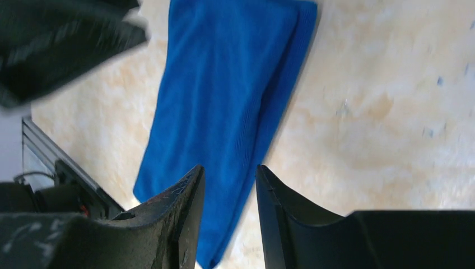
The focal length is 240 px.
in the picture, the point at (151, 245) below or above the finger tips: Below.
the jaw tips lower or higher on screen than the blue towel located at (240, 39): Lower.
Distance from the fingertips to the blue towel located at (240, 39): 138 mm.
